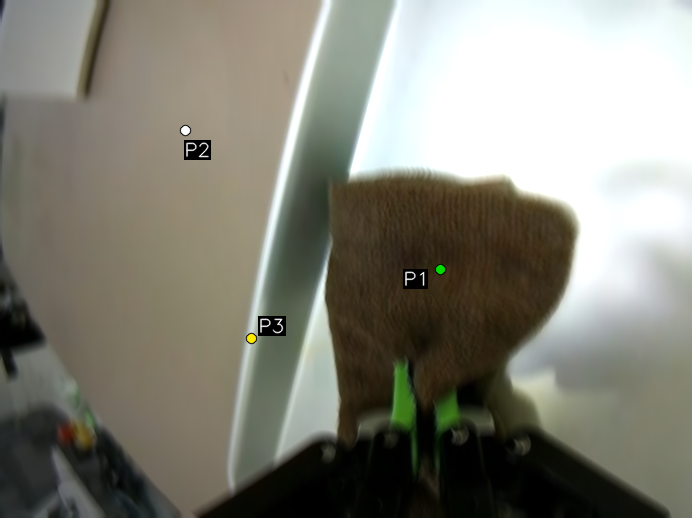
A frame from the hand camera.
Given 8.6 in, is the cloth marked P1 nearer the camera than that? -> Yep
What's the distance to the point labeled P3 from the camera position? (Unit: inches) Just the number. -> 6.9
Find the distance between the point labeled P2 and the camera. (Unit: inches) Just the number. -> 8.7
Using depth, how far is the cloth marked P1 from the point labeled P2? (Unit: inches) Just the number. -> 6.9
